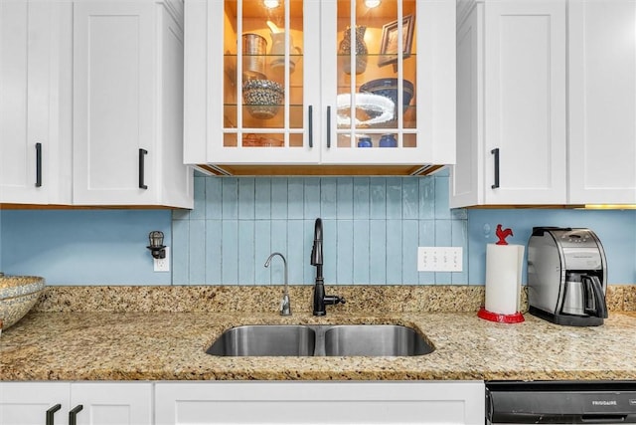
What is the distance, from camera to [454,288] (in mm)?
1717

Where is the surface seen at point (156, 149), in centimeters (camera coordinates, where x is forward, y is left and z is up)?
(141, 61, 24)

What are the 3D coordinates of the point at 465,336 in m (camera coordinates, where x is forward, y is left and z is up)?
(1.34, -0.53, -0.44)

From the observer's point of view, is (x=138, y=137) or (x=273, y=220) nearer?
(x=138, y=137)

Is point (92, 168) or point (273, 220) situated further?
point (273, 220)

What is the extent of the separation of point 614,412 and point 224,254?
149 cm

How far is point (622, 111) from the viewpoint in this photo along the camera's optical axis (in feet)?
4.69

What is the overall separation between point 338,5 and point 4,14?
119cm

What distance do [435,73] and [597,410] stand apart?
1.18 m

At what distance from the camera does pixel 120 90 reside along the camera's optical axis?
1.41m

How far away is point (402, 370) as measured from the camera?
1.07m

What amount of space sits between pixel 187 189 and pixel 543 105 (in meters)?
1.49

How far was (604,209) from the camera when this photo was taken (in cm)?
174

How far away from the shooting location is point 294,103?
142 centimetres

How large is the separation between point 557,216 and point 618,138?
44 cm

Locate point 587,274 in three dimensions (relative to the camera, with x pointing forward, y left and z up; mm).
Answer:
(1480, -1067, -244)

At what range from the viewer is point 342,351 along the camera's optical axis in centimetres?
159

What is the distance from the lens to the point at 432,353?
118 centimetres

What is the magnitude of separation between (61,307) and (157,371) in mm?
962

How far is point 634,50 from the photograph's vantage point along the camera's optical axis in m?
1.43

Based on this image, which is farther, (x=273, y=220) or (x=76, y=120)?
(x=273, y=220)
